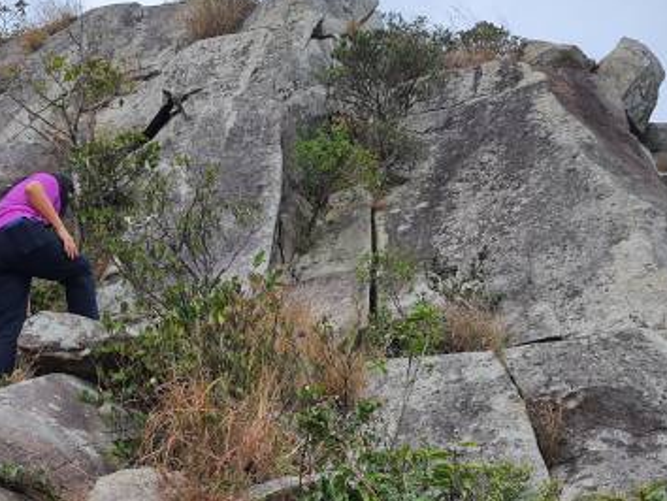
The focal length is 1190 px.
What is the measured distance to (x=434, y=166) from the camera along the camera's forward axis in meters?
10.2

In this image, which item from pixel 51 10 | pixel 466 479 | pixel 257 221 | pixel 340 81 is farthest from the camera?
pixel 51 10

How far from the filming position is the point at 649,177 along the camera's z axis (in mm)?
9939

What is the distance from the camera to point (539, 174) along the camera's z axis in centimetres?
960

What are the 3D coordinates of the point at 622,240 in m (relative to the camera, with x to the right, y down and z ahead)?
(2.08, -0.07, 8.66)

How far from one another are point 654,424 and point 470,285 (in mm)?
2252

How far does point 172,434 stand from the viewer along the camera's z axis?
5530 mm

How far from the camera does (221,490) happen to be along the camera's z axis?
5.11 m

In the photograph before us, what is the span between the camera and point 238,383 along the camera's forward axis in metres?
6.13

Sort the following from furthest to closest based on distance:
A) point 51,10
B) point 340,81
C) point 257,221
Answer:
point 51,10, point 340,81, point 257,221

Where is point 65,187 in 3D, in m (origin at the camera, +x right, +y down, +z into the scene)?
(-1.73, -0.40, 7.62)

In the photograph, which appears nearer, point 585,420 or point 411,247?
point 585,420

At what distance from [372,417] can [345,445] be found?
2.11 feet

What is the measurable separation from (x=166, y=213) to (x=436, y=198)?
2374 mm

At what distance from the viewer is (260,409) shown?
18.6 ft

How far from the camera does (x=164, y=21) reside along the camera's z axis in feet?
43.6

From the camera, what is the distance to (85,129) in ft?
35.6

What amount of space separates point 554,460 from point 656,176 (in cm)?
440

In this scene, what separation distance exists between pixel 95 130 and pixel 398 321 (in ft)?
14.0

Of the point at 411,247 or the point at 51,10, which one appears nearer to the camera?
the point at 411,247

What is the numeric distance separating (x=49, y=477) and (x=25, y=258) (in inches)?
75.6

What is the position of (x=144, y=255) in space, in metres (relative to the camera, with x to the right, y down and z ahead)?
(-1.19, 0.03, 7.45)

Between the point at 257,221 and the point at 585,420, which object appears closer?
the point at 585,420
